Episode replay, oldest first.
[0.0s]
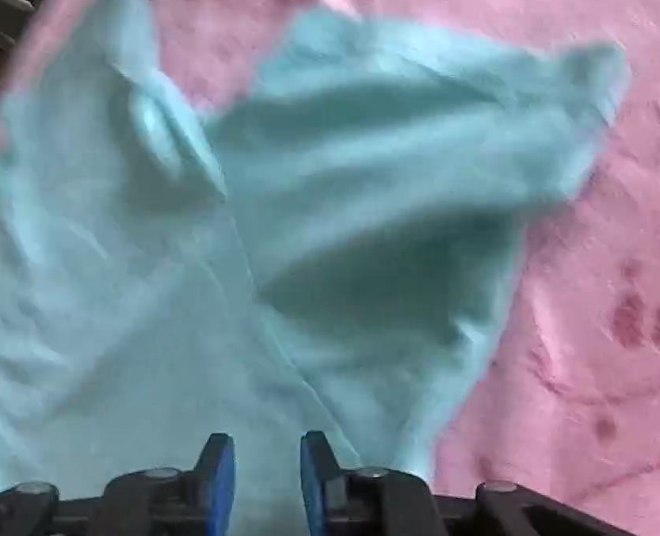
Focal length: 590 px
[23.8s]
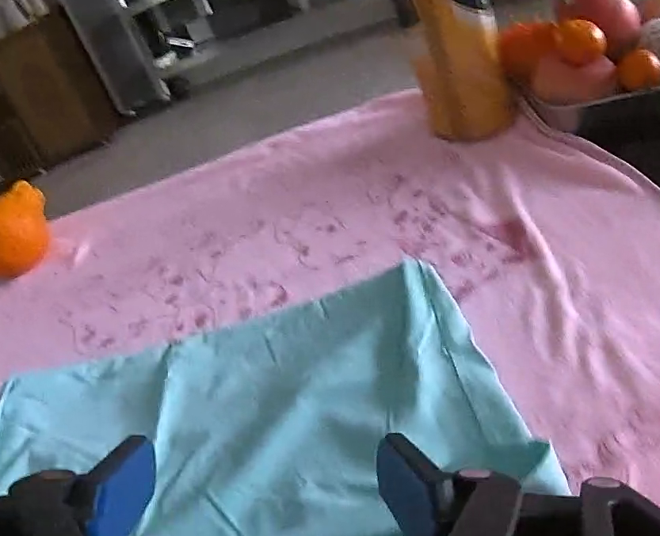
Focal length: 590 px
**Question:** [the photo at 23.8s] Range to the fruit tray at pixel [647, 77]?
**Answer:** approx. 43.2cm

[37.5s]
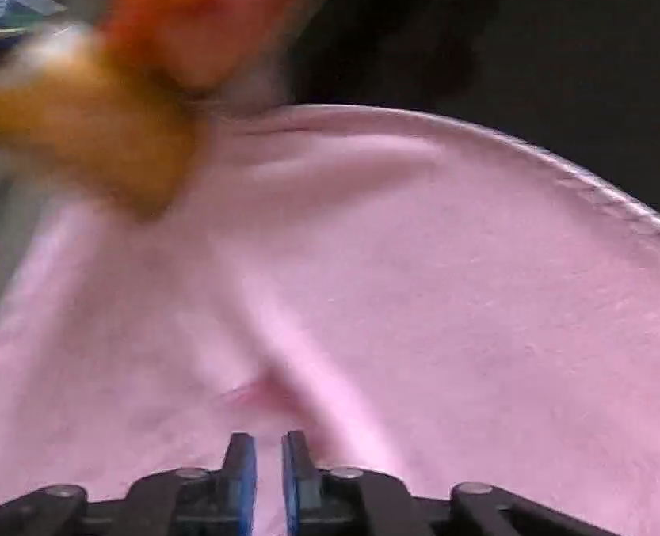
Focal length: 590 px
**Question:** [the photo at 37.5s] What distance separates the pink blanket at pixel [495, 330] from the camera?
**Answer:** approx. 18.0cm

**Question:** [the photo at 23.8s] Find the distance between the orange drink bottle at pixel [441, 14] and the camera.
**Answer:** approx. 46.2cm

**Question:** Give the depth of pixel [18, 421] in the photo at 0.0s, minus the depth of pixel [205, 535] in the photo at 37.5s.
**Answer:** 23.6cm

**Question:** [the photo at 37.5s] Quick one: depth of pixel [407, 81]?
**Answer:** approx. 24.6cm

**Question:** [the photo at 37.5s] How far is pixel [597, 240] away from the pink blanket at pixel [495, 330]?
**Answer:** approx. 4.3cm

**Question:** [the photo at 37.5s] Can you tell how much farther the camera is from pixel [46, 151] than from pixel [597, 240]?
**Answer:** approx. 12.6cm

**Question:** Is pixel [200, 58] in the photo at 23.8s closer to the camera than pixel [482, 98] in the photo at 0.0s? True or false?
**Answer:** false

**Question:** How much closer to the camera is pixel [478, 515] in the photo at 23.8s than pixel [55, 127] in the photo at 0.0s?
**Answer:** 31.7cm

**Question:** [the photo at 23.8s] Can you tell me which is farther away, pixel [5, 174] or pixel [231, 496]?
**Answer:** pixel [5, 174]

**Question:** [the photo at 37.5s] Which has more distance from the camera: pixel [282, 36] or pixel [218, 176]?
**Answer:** pixel [218, 176]

